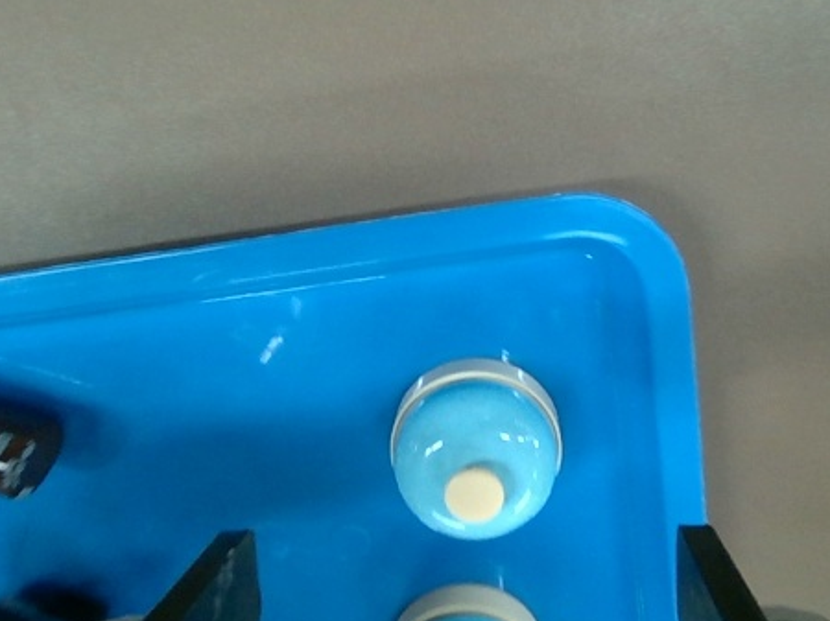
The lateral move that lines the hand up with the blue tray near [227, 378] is 96 mm to the left.
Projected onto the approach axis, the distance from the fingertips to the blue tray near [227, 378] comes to 109 mm.
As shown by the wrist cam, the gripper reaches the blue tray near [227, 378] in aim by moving up.
